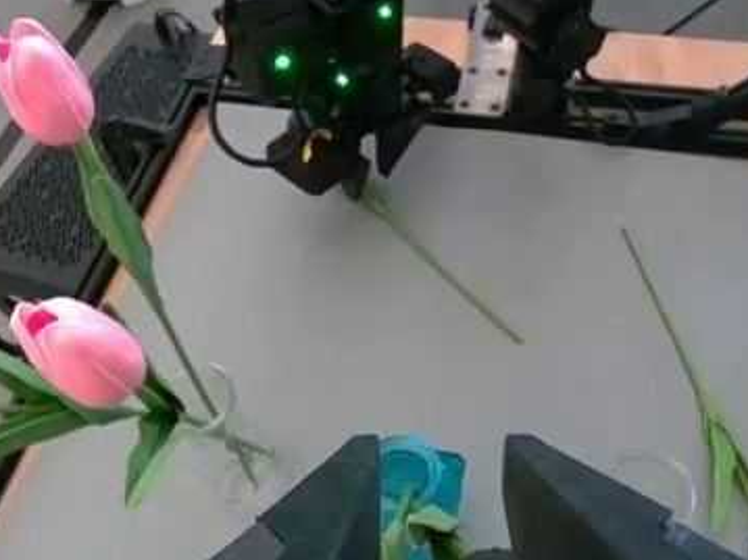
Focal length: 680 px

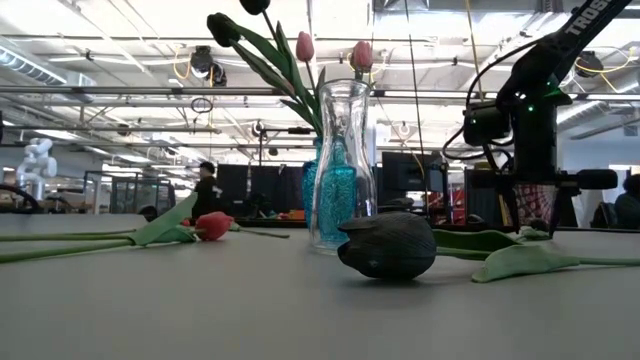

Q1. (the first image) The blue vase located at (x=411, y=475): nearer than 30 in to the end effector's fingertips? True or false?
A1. True

